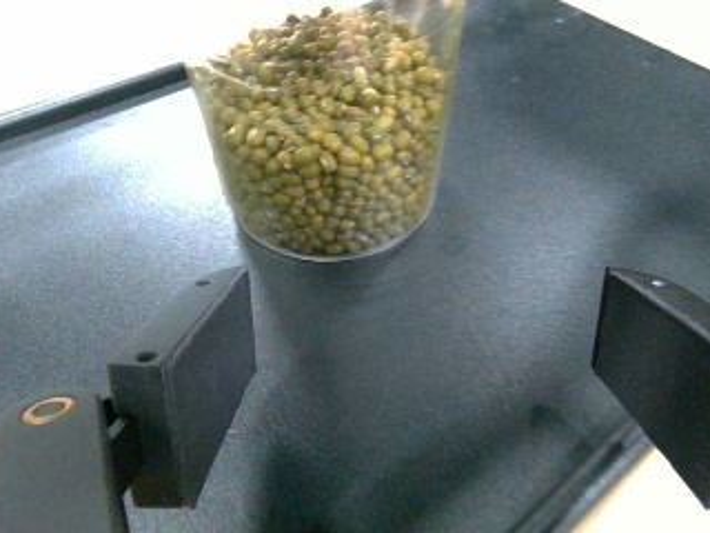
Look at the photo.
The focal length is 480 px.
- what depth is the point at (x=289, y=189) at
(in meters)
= 0.117
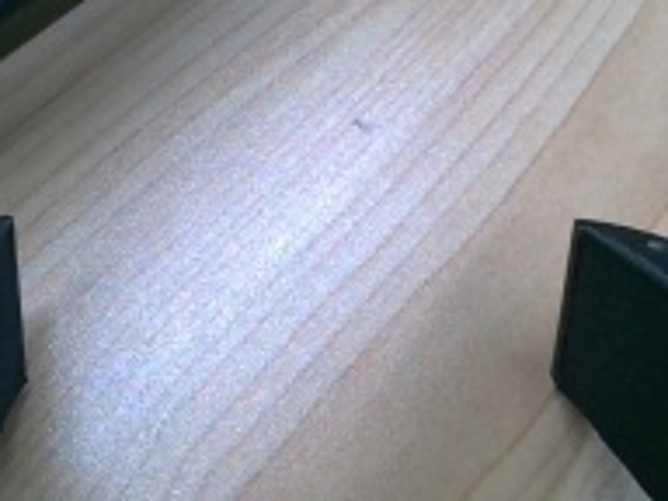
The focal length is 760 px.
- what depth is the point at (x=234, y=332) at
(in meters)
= 0.106
